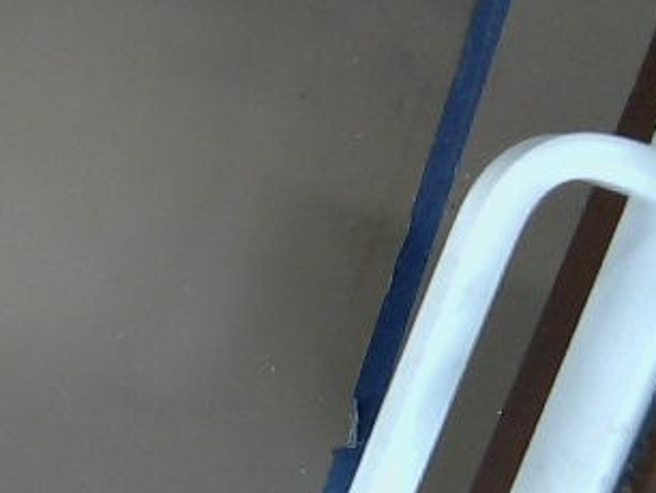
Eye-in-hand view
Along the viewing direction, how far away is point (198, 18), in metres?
0.287
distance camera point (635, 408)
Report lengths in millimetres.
164
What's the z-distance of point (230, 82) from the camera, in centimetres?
29.2
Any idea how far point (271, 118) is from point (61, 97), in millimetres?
61
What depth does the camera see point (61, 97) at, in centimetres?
28.0
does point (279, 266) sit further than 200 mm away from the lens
Yes
